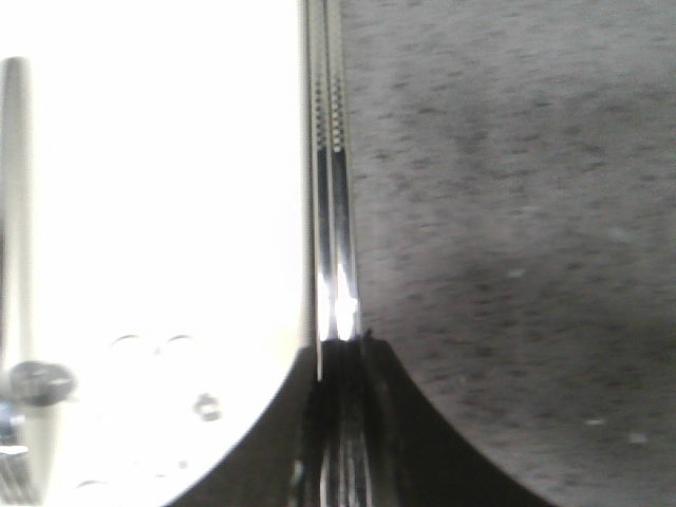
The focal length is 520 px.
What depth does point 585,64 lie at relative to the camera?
7.39 inches

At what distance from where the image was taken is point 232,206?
20.4 cm

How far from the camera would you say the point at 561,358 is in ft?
0.59

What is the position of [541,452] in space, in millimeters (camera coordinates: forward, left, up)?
(179, -71, -72)

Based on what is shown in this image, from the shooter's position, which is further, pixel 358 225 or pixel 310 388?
pixel 358 225

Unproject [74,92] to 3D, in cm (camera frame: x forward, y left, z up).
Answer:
(21.9, 10.9, 6.2)

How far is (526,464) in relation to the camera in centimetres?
18.0

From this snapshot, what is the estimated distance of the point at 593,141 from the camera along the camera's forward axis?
18.5cm

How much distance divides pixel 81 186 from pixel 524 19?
185mm

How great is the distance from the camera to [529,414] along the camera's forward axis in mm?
181

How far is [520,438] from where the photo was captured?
7.11 inches

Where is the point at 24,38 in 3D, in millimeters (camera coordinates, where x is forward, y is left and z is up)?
(224, 133, 87)

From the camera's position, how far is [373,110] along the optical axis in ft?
0.65

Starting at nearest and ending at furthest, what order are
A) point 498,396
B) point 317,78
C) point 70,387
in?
point 317,78, point 498,396, point 70,387

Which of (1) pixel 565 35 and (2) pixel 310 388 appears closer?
(2) pixel 310 388

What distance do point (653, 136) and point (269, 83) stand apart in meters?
0.14

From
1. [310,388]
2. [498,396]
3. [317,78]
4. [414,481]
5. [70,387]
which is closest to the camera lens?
[414,481]

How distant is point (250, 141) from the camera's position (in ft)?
0.67

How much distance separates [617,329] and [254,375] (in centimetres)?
12.9

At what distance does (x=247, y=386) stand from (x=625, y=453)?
0.13m
